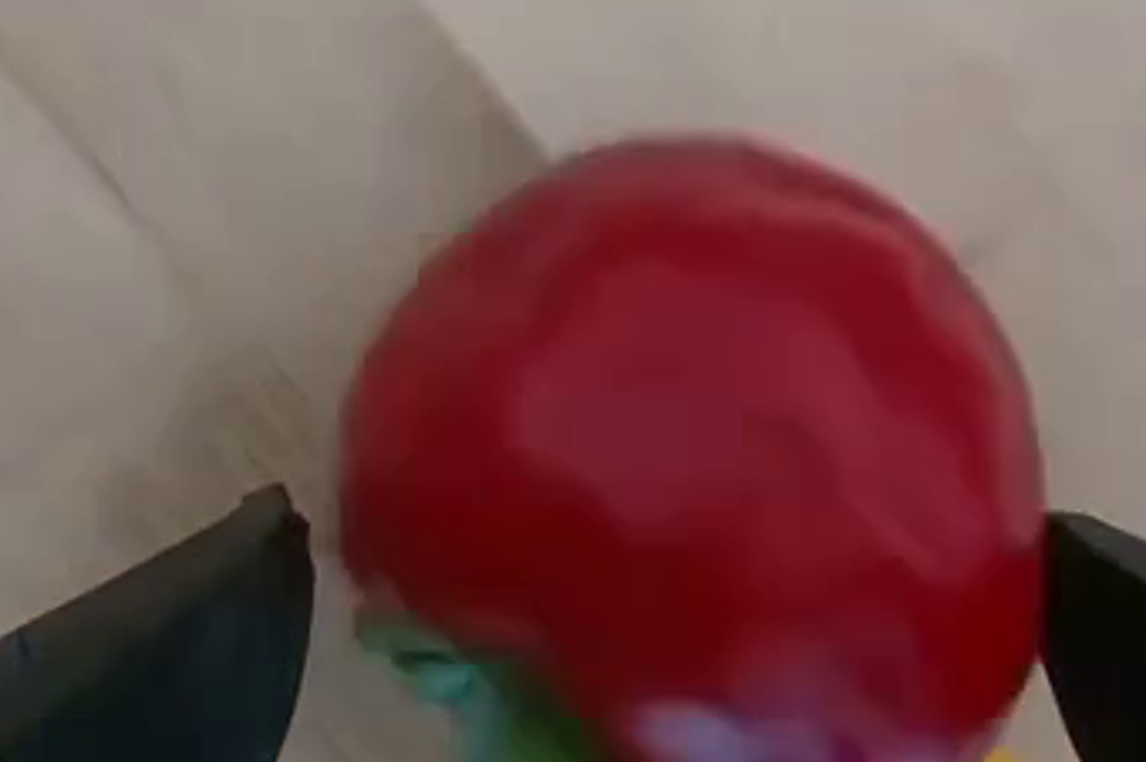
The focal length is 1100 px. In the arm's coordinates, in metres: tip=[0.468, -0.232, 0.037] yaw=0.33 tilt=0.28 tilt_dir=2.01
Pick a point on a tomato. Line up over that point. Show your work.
Tomato: at (689, 490)
Going straight down, the gripper lands at: (692, 542)
Offset right in the image: about -0.001 m
Offset up in the image: about 0.009 m
Image right, in the arm's axes = (cos(yaw), sin(yaw)) = (cos(0.33), sin(0.33)) = (0.946, 0.324)
Image up, in the arm's axes = (-sin(yaw), cos(yaw)) = (-0.324, 0.946)
Move = offset right * image right + offset up * image up = -0.001 * (0.946, 0.324) + 0.009 * (-0.324, 0.946) = (-0.004, 0.008) m
New position = tip + move = (0.468, -0.232) + (-0.004, 0.008) = (0.464, -0.224) m
Distance to move = sqrt((-0.004)^2 + 0.008^2) = 0.009 m
Lined up to begin with (within 0.02 m)? 0.009 < 0.02, so yes
